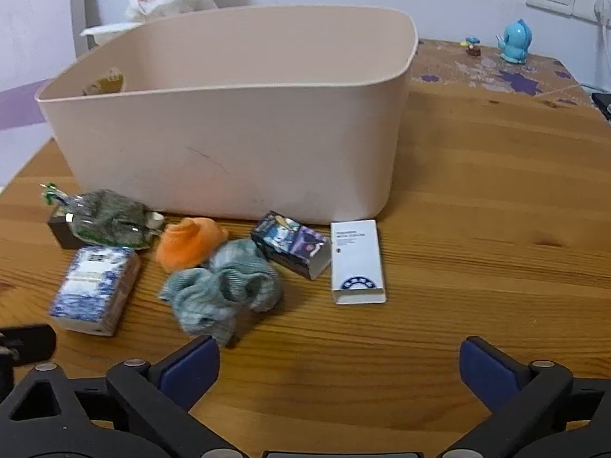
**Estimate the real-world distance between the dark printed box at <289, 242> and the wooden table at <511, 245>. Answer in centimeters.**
approx 16.2 centimeters

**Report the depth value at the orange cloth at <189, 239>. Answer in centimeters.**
It's about 23.7 centimeters away.

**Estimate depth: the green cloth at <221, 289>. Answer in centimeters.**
Approximately 20.6 centimeters.

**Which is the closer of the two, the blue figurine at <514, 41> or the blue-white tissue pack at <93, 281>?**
The blue-white tissue pack is closer.

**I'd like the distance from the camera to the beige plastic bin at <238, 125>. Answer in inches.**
Close to 8.9 inches.

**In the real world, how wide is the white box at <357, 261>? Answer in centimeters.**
3.2 centimeters, roughly.

